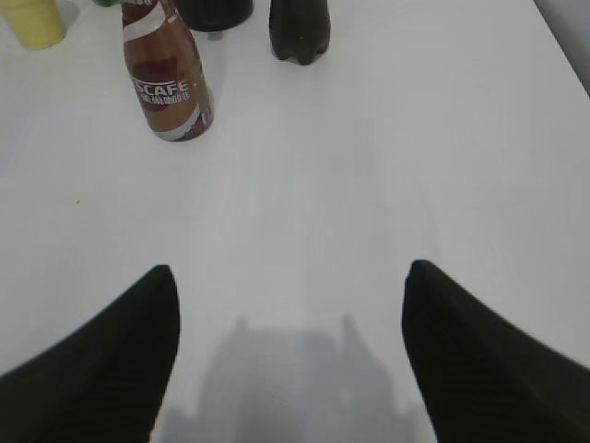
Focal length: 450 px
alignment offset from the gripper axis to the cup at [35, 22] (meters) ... left: 0.237, up: 0.052
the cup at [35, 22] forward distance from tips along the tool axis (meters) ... 0.372
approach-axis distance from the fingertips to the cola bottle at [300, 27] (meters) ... 0.316
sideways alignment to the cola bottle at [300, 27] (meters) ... right: 0.013
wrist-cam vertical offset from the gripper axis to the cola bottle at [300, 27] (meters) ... up: 0.051
